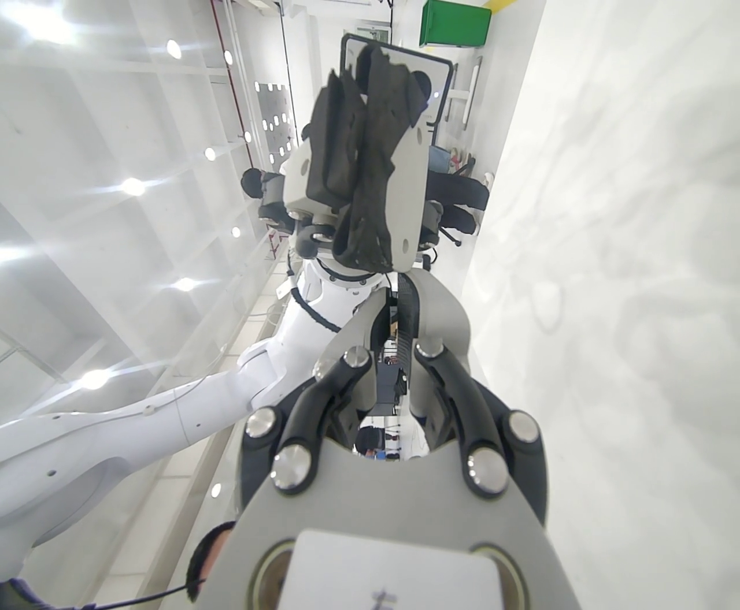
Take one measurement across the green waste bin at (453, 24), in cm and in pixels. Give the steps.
Real span ~ 47.2 cm
Opposite edges: (421, 22), (488, 28)
Span in pixels = sqrt((488 - 421)**2 + (28 - 22)**2) = 67 px
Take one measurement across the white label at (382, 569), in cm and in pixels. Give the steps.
Real span ~ 3.7 cm
Opposite edges: (289, 569), (496, 569)
Span in pixels = 496 - 289 = 207 px
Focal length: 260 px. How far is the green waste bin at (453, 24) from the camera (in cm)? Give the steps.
Distance from the camera = focal length * real span / span in pixels = 260 * 47.2 / 67 = 183.2 cm
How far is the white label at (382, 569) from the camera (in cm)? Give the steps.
Distance from the camera = focal length * real span / span in pixels = 260 * 3.7 / 207 = 4.6 cm
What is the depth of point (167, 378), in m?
4.17
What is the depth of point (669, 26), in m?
0.13
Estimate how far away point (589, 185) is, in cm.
18.1
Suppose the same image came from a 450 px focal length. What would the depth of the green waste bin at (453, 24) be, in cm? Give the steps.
Distance from the camera = focal length * real span / span in pixels = 450 * 47.2 / 67 = 317.0 cm
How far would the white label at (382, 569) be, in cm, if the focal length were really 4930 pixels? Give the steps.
Distance from the camera = focal length * real span / span in pixels = 4930 * 3.7 / 207 = 88.1 cm
